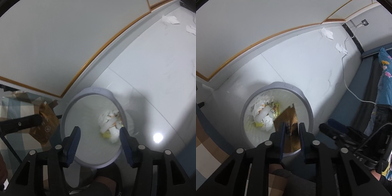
- How much distance lies between the spot at (250,119) and the brown serrated wrapper at (288,119), point to point (cm)? Number only.
= 28.9
- Estimate depth: the spot at (336,74). Answer in cm. Number only.
= 63.9
- From where the camera is, is the brown serrated wrapper at (288,119) the more distant one compared to the spot at (299,52)? Answer yes or no.
= no
- If you stretched a string from the spot at (336,74) straight to the spot at (265,108), how long would it be (cm)? Number only.
= 55.8
- Calculate the distance from the spot at (361,94) to the spot at (299,52). Answer in cm. Number only.
= 46.1
